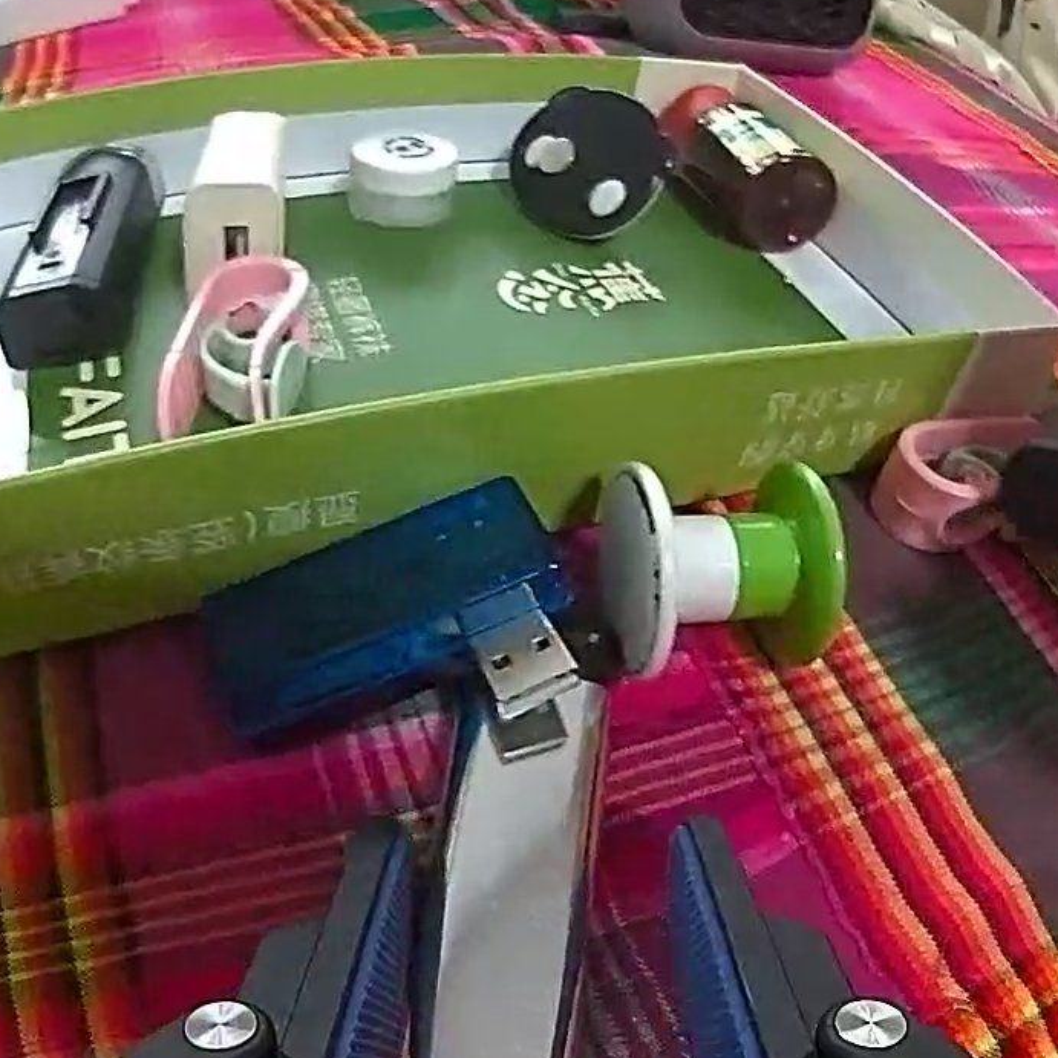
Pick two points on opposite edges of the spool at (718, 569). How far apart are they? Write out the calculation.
Actual size ~ 3.7 cm
Opposite edges: (600, 571), (845, 567)
Apparent size = sqrt((845 - 600)**2 + (571 - 567)**2) = 245 px
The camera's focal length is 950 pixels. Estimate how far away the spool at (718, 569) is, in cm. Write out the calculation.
Depth = focal length * actual size / apparent size = 950 * 3.7 / 245 = 14.3 cm
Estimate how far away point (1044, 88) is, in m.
0.521
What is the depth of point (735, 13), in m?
0.324
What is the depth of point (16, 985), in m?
0.109
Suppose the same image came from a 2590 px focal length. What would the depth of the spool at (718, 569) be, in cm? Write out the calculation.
Depth = focal length * actual size / apparent size = 2590 * 3.7 / 245 = 39.1 cm
